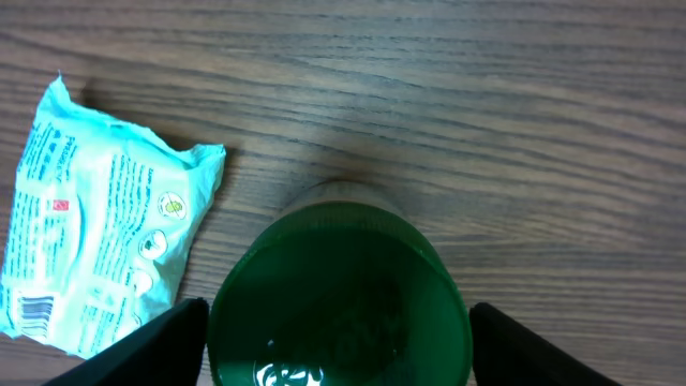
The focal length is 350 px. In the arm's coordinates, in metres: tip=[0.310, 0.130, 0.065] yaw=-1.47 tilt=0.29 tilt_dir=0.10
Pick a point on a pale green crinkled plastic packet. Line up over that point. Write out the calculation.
Pale green crinkled plastic packet: at (115, 192)
Going straight down, the gripper lands at: (339, 319)
Offset right in the image ≈ -0.092 m
Offset up in the image ≈ 0.027 m
Image right, in the arm's axes = (cos(yaw), sin(yaw)) = (cos(-1.47), sin(-1.47)) = (0.101, -0.995)
Image up, in the arm's axes = (-sin(yaw), cos(yaw)) = (0.995, 0.101)
Move = offset right × image right + offset up × image up = -0.092 × (0.101, -0.995) + 0.027 × (0.995, 0.101) = (0.018, 0.094) m
Goal = tip + move = (0.310, 0.130) + (0.018, 0.094) = (0.328, 0.224) m
Length of the move = √(0.018² + 0.094²) = 0.096 m
Lined up already (within 0.02 m)? 0.096 ≥ 0.02, so no
